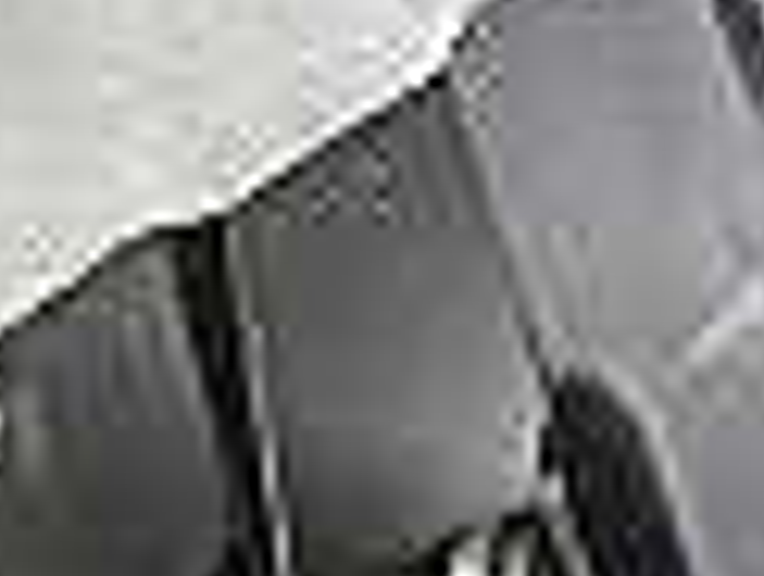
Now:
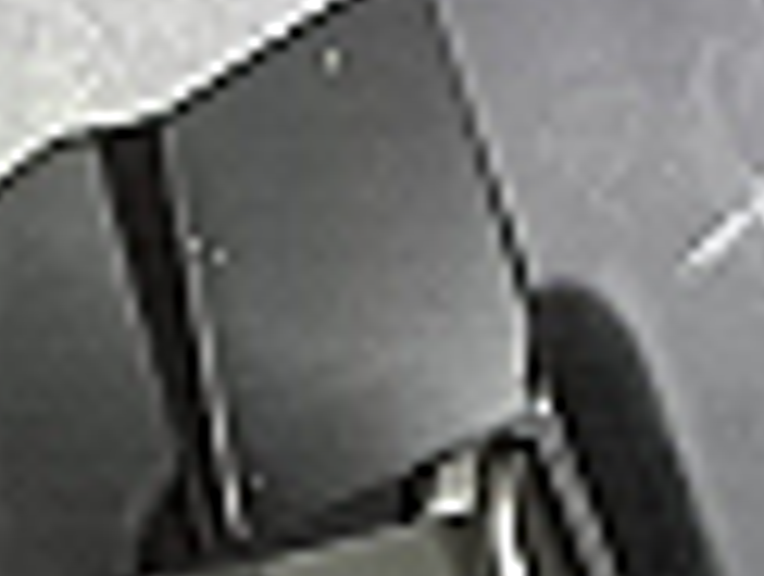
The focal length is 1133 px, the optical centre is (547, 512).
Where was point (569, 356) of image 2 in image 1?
[578, 440]
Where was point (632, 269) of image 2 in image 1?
[637, 361]
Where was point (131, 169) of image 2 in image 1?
[196, 264]
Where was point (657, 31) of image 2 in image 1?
[660, 145]
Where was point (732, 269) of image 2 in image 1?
[726, 363]
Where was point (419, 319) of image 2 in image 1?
[453, 401]
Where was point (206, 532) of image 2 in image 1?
out of view
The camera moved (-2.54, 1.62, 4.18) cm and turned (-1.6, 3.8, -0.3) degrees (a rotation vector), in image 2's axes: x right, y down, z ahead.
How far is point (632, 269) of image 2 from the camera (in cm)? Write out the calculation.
In image 1: (637, 361)
Lens distortion: small
With the camera's turn undone = (637, 361) rotated by (1.6, -3.8, 0.3) degrees = (563, 329)
Parallax in x = 563 − 632 = -69 px
Pixels from centre = 563 − 547 = 16 px
Depth = (focal length × move right − pixels from centre × move ahead) ÷ parallax = (1133 × (-2.54) − 16 × 4.18) ÷ (-69) = (-2877.82 − 66.88) ÷ (-69) = -2944.7 ÷ (-69) = 42.7 cm
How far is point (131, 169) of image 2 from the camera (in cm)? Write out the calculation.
In image 1: (196, 264)
Lens distortion: small
With the camera's turn undone = (196, 264) rotated by (1.6, -3.8, 0.3) degrees = (111, 222)
Parallax in y = 222 − 169 = 53 px
Pixels from centre = 222 − 512 = -290 px
Depth = (focal length × move down − pixels from centre × move ahead) ÷ parallax = (1133 × 1.62 − (-290) × 4.18) ÷ 53 = (1835.46 − (-1212.2)) ÷ 53 = 3047.66 ÷ 53 = 57.5 cm
